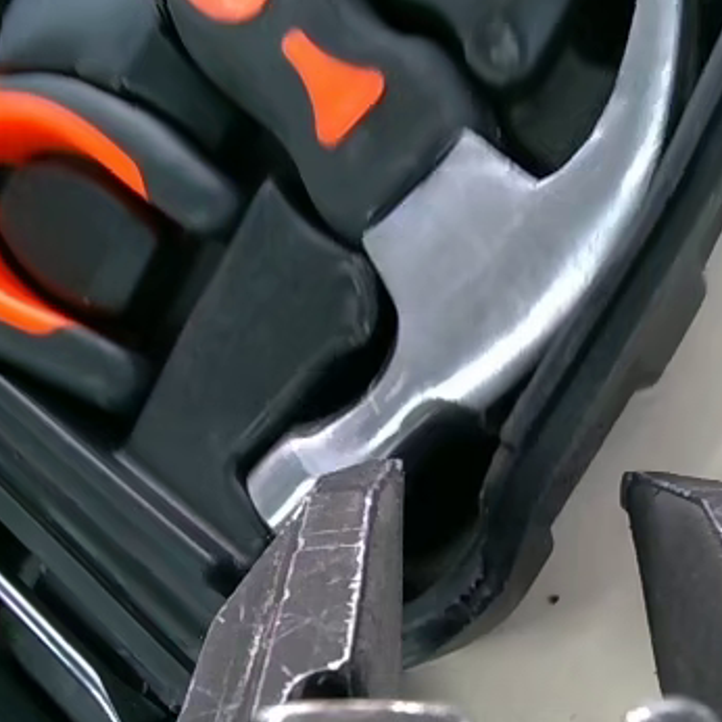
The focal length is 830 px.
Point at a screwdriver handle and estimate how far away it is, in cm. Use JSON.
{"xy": [366, 105], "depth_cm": 11.6}
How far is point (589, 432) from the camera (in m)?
0.108
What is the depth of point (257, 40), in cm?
12.0
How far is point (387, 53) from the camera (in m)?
0.115
